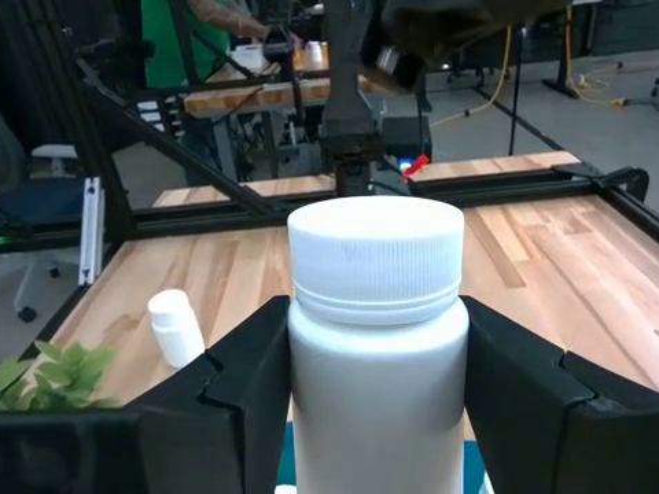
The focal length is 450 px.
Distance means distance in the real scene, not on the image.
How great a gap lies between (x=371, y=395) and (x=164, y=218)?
683 mm

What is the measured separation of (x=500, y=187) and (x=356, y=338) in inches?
25.90

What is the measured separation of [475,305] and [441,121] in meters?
3.818

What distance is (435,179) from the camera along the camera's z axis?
716 mm

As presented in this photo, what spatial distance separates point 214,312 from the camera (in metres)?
0.515

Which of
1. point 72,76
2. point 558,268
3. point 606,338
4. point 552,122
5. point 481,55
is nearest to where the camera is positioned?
point 606,338

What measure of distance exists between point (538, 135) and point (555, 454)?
352.5cm

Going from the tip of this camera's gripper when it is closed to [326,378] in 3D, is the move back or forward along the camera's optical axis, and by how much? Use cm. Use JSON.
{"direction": "back", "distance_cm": 2.0}

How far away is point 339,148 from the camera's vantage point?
61.1 cm

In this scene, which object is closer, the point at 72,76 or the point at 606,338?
the point at 606,338

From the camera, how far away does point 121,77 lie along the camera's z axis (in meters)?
1.598

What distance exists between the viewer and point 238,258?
2.008 ft

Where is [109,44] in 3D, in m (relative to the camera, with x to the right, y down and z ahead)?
(-0.721, -0.664, 1.463)

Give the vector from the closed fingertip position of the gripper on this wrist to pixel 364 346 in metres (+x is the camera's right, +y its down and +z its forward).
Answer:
(-0.006, 0.001, -0.025)

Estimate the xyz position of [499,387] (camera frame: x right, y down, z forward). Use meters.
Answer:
(0.031, 0.026, 0.080)

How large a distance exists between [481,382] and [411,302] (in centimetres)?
2.2

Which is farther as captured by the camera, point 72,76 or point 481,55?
point 481,55

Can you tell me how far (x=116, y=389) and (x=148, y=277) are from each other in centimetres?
19.4

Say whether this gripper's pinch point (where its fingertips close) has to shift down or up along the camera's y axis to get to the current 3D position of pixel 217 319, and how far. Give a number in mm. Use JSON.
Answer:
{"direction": "down", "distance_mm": 63}

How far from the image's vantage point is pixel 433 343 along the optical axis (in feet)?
0.281

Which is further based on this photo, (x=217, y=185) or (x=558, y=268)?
(x=217, y=185)

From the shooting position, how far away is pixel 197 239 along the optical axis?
671 millimetres

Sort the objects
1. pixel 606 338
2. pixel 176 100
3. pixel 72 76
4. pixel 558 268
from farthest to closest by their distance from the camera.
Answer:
pixel 176 100 > pixel 72 76 > pixel 558 268 > pixel 606 338

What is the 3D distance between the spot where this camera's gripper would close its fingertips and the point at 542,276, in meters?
0.460

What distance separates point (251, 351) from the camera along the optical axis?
7.5cm

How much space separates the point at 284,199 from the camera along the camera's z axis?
71.3 centimetres

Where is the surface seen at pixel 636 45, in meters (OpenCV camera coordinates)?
(3.288, -2.154, 4.643)
